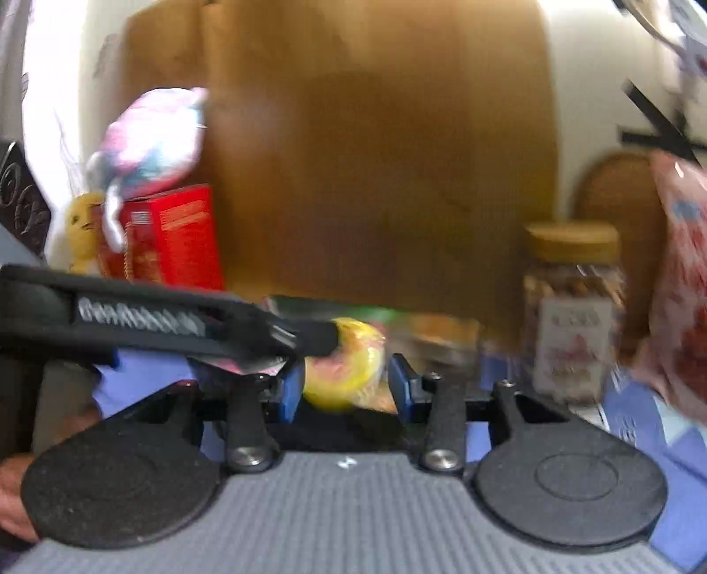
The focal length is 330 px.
Q: Distance from camera to the point at <535, 226> minus distance to the tan lid at <574, 243>: what is it in millimeters? Tell me briefly.
A: It's 62 mm deeper.
Q: Distance from camera to the yellow toy at <82, 230> minus distance to the pastel bag at <150, 137>: what is it in millimeters? Tell me briefly.
A: It's 111 mm deeper.
Q: Distance from camera to the point at <219, 37> minus distance to the point at <483, 58>: what is it in millimeters? Tell me briefly.
A: It's 96 mm deeper.
Q: Distance from camera to the point at <390, 213> minus distance to the point at <526, 344>: what is it in millimeters? Tell me briefly.
A: It's 96 mm deeper.
Q: Distance from camera to the red box at <172, 239> minus distance to the point at <585, 62>: what is it in millimeters? Tell me briefly.
A: It's 158 mm deeper.
Q: In this picture, how far from the camera is the point at <230, 224> in millimeters? Tell me briefly.
A: Maybe 450 mm.
Q: Estimate the distance that separates the red box at <172, 239> and the point at <483, 58>. Measure in millimeters. Tell me briefly.
A: Somewhere around 397 mm.
